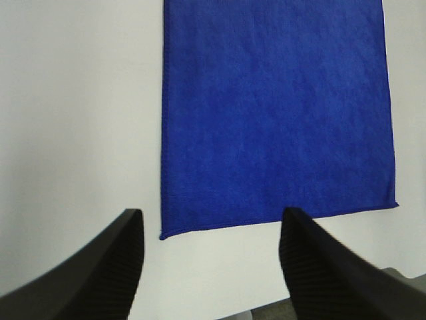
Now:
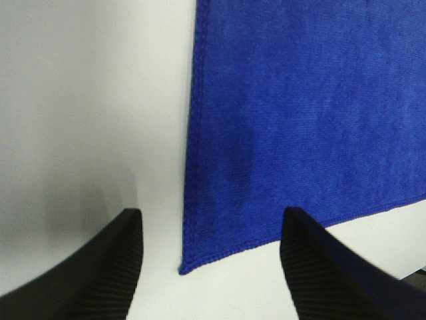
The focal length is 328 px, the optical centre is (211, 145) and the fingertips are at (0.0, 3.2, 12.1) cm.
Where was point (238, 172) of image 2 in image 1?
[190, 182]
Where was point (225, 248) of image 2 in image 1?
[186, 226]
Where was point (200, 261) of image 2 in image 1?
[171, 232]
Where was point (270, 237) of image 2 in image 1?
[215, 224]
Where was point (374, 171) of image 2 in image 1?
[286, 190]
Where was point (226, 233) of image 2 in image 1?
[186, 217]
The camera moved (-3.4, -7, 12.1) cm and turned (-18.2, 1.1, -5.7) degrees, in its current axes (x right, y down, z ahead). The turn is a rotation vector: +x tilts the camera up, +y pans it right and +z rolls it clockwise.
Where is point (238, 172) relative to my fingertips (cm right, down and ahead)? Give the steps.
Same point in image 1: (190, 182)
Lens distortion: small
Corrected for the turn = (190, 182) rotated by (18.2, -1.1, 5.7) degrees = (185, 74)
Disparity in y = 74 - 172 = -98 px
Pixels from centre = 74 - 145 = -71 px
Depth = (focal length * move down - pixels from centre * move ahead) / disparity = (328 * (-7) - (-71) * 12.1) / (-98) = (-2296 - (-859.1)) / (-98) = -1436.9 / (-98) = 14.7 cm
Right of the camera = (x - centre x) * depth / focal length = (238 - 211) * 14.7 / 328 = 1.2 cm
Down from the camera = (y - centre y) * depth / focal length = (172 - 145) * 14.7 / 328 = 1.2 cm
Offset = (right, down, depth) - fingertips = (1.2, 1.2, 14.7) - (0.0, 3.2, 12.1) = (1.2, -2.0, 2.6) cm
Between the fingers? no
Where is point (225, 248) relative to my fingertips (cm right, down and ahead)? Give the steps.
Same point in image 1: (186, 226)
Lens distortion: small
Corrected for the turn = (186, 226) rotated by (18.2, -1.1, 5.7) degrees = (178, 117)
Disparity in y = 117 - 248 = -131 px
Pixels from centre = 117 - 145 = -28 px
Depth = (focal length * move down - pixels from centre * move ahead) / disparity = (328 * (-7) - (-28) * 12.1) / (-131) = (-2296 - (-338.8)) / (-131) = -1957.2 / (-131) = 14.9 cm
Right of the camera = (x - centre x) * depth / focal length = (225 - 211) * 14.9 / 328 = 0.6 cm
Down from the camera = (y - centre y) * depth / focal length = (248 - 145) * 14.9 / 328 = 4.7 cm
Offset = (right, down, depth) - fingertips = (0.6, 4.7, 14.9) - (0.0, 3.2, 12.1) = (0.6, 1.5, 2.8) cm
Between the fingers? no
